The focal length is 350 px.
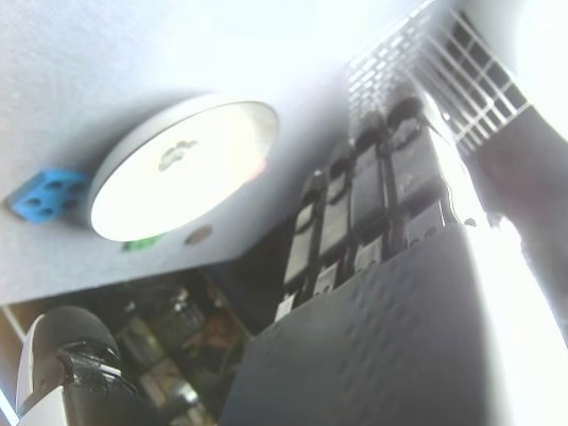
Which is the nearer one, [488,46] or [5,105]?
[5,105]

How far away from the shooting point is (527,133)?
54.8 cm

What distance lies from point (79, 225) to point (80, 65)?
185mm

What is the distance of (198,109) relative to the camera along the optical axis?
9.89 inches

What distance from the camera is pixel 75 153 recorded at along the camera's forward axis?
0.248m

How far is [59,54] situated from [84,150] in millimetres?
85

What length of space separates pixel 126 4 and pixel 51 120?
0.269 feet

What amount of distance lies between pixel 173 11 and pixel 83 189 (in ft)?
0.499

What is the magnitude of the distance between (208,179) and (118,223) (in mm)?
103

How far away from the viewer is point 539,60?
45.9 centimetres

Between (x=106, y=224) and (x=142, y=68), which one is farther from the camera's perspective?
(x=106, y=224)

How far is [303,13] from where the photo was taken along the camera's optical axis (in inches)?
10.45

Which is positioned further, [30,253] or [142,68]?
[30,253]

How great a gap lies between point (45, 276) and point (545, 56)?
0.655 metres

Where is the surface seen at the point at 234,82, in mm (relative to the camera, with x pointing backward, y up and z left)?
(-288, 103, 39)

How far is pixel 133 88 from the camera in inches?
9.03

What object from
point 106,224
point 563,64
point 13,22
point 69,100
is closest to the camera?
point 13,22

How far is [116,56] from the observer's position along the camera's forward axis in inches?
7.86

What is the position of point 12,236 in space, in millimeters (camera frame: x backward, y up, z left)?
(-283, -19, 212)

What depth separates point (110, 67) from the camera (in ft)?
0.669

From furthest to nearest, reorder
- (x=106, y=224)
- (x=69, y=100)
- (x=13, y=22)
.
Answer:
1. (x=106, y=224)
2. (x=69, y=100)
3. (x=13, y=22)

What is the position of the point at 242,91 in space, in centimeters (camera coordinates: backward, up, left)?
(-30.6, 10.2, 3.4)

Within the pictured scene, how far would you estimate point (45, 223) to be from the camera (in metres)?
0.295
